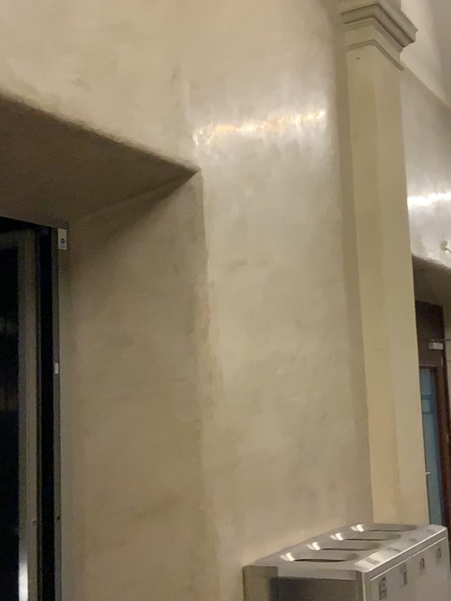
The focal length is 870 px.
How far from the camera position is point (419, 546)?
4280 millimetres

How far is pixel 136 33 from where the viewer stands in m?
3.53

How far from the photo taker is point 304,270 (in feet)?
15.6

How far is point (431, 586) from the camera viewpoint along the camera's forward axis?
14.5 ft

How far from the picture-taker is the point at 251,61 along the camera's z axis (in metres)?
4.42

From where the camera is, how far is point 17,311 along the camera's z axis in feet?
13.1

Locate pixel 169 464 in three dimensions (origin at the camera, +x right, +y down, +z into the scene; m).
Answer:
(-0.23, 0.69, 3.70)

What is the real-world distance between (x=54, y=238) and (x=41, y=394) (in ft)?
2.25

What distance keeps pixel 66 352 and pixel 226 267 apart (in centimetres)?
80

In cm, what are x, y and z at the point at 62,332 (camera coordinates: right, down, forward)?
(-71, 14, 389)

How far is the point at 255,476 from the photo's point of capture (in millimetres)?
4079

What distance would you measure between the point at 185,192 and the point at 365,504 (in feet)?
7.33

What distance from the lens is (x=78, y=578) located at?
12.3ft

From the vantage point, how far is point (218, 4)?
415 centimetres

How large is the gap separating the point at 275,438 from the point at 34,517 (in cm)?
119

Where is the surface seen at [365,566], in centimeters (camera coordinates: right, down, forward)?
(60, 113, 368)
